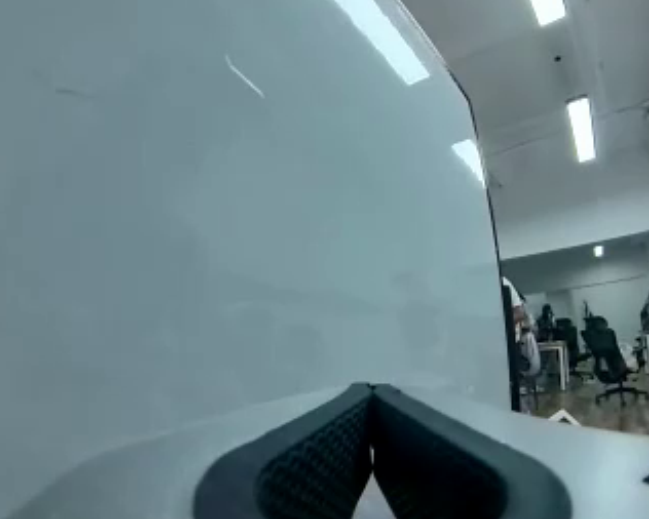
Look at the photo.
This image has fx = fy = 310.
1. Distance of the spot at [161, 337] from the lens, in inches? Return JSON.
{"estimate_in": 6.2}
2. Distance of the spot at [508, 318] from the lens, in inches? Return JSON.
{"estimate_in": 24.6}
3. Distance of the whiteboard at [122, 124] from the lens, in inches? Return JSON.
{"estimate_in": 6.0}
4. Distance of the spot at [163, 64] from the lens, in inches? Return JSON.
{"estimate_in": 6.7}
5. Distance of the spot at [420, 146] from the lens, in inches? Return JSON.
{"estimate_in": 17.3}
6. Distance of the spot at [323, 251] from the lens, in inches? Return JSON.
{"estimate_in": 10.1}
